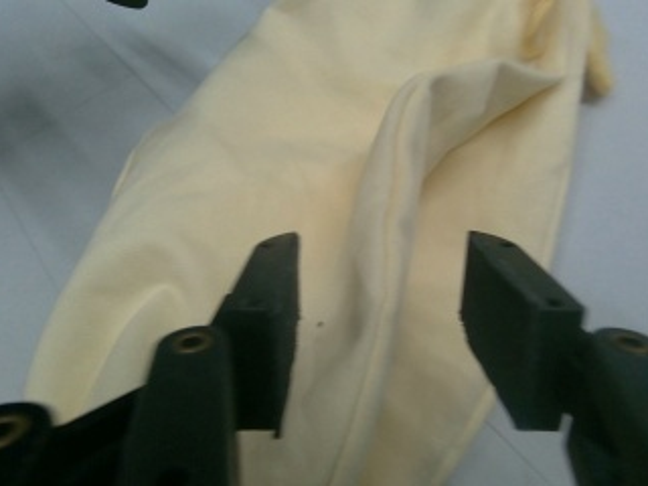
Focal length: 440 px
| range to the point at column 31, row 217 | 21.8 cm |
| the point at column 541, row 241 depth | 16.2 cm |
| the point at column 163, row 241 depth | 17.8 cm |
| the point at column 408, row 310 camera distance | 15.6 cm |
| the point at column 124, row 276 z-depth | 17.4 cm |
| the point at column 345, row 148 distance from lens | 19.3 cm |
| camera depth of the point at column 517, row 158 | 17.5 cm |
